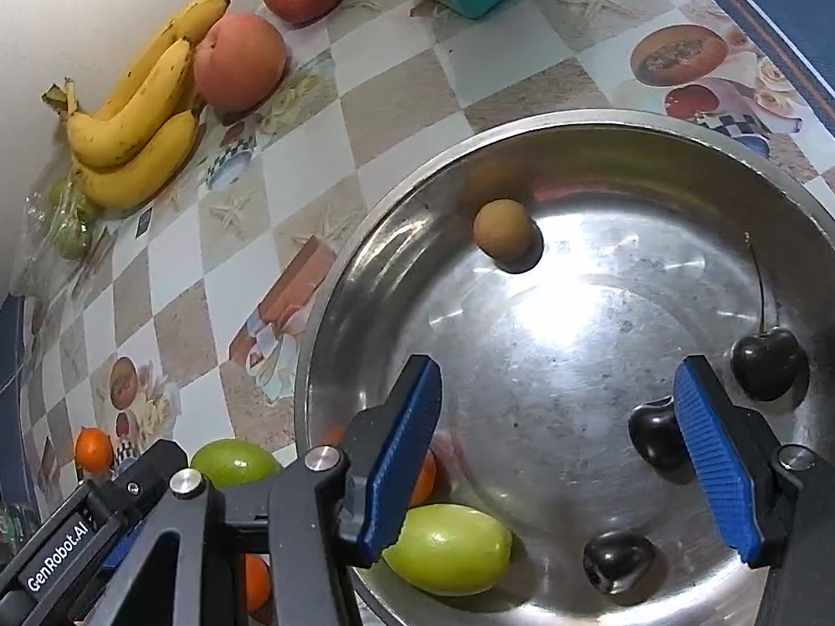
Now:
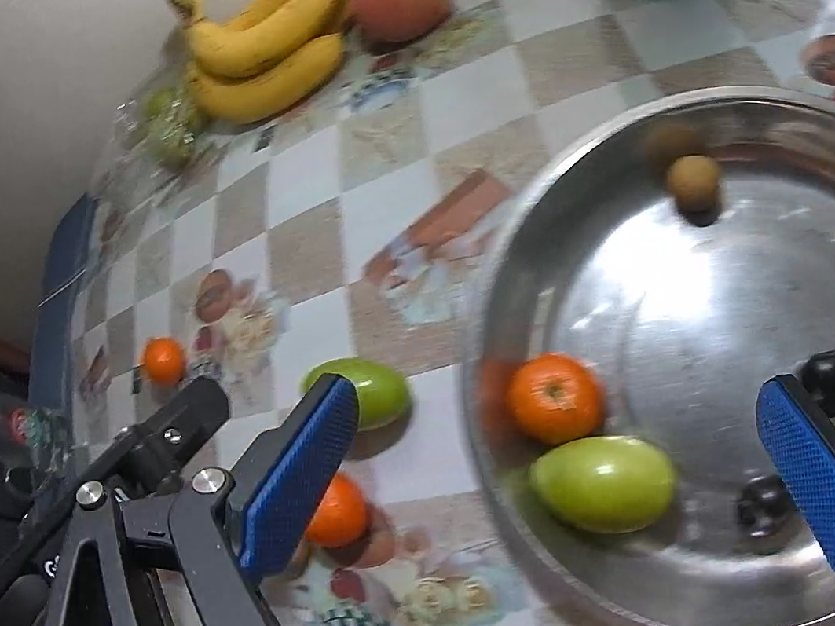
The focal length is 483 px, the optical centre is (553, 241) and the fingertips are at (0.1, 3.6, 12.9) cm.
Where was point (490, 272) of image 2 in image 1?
[310, 347]
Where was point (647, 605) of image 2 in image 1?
out of view
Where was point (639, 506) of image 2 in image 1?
[475, 571]
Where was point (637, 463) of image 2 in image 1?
[466, 529]
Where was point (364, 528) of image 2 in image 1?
[266, 592]
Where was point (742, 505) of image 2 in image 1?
[587, 565]
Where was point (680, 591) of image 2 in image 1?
out of view
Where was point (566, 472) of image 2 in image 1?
[404, 541]
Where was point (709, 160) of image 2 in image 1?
[514, 203]
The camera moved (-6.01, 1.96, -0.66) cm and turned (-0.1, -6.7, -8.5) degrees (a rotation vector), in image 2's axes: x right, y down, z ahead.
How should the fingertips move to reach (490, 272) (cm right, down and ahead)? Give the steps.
Same point in image 1: (310, 347)
Lens distortion: too large to triangulate
Depth by eye ≈ 19.7 cm
Right of the camera = (x − centre x) × depth ÷ focal length = (490 − 553) × 19.7 ÷ 483 = -2.6 cm
Down from the camera = (y − centre y) × depth ÷ focal length = (272 − 241) × 19.7 ÷ 483 = 1.3 cm
Offset = (right, down, depth) − fingertips = (-2.6, 1.3, 19.7) − (0.1, 3.6, 12.9) = (-2.7, -2.3, 6.8) cm
Between the fingers? no
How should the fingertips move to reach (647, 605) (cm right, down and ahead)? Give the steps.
Same point in image 1: out of view, so can't triangulate
Depth by eye ≈ 13.7 cm
Right of the camera ≈ 3.4 cm
Down from the camera ≈ 13.3 cm
Offset = (right, down, depth) − fingertips = (3.4, 13.3, 13.7) − (0.1, 3.6, 12.9) = (3.3, 9.7, 0.8) cm
Between the fingers? no
